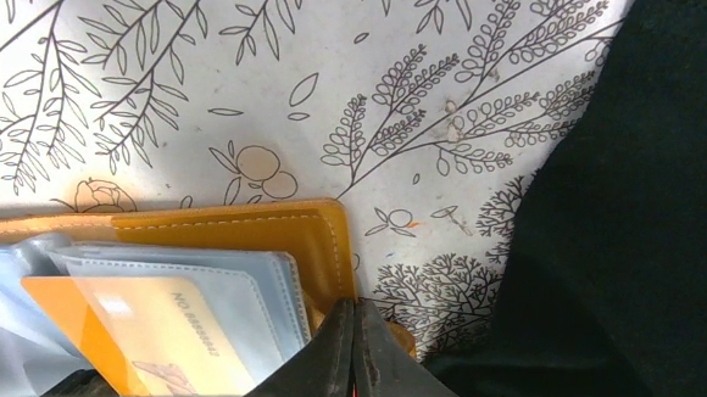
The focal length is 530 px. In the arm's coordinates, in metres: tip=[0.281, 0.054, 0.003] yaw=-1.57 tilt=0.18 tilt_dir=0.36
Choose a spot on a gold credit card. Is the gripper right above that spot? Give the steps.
Gold credit card: pixel (138, 324)
Where the gripper would land: (355, 302)
Gap right in the image ≈ -0.057 m
Gap up in the image ≈ 0.004 m
Image right, in the arm's axes = (cos(yaw), sin(yaw)) = (cos(-1.57), sin(-1.57)) = (0.001, -1.000)
Image up, in the arm's axes = (-sin(yaw), cos(yaw)) = (1.000, 0.001)
Move = gap right · image right + gap up · image up = -0.057 · (0.001, -1.000) + 0.004 · (1.000, 0.001) = (0.004, 0.057) m
New position = tip + move = (0.281, 0.054) + (0.004, 0.057) = (0.285, 0.111) m
Distance to move = √(0.004² + 0.057²) = 0.057 m
Lined up (within 0.02 m)? 0.057 ≥ 0.02, so no
